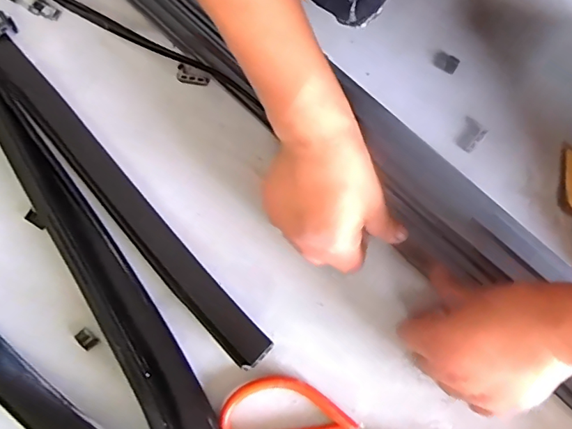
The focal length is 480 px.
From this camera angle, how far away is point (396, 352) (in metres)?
0.383

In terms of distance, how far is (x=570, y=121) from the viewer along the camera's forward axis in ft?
1.419

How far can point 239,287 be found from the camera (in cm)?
39.8

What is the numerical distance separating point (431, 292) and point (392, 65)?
8.25 inches

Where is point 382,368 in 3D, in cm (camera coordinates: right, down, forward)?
(7.7, 12.2, 38.2)

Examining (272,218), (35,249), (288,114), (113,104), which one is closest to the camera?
(288,114)

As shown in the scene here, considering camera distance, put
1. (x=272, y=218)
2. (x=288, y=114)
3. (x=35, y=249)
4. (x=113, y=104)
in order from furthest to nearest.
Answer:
(x=113, y=104) → (x=35, y=249) → (x=272, y=218) → (x=288, y=114)

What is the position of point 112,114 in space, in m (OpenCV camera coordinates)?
(-0.157, -0.091, 0.446)

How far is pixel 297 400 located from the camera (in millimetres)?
378

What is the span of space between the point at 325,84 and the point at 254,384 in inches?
9.10

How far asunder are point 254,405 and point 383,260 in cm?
15.3

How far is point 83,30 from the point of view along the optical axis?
45.6cm

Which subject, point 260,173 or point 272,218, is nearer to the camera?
point 272,218

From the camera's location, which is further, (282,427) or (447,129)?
(447,129)

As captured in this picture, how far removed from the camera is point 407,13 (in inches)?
17.90

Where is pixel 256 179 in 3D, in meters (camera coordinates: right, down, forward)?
(-0.026, -0.031, 0.427)

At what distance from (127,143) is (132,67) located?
7.2cm

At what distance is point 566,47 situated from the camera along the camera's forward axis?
0.451 meters

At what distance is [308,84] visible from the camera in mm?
299

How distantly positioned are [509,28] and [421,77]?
0.108 metres

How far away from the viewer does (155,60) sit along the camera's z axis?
450mm

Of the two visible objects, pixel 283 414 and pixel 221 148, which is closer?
pixel 283 414

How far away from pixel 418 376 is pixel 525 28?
34.1cm
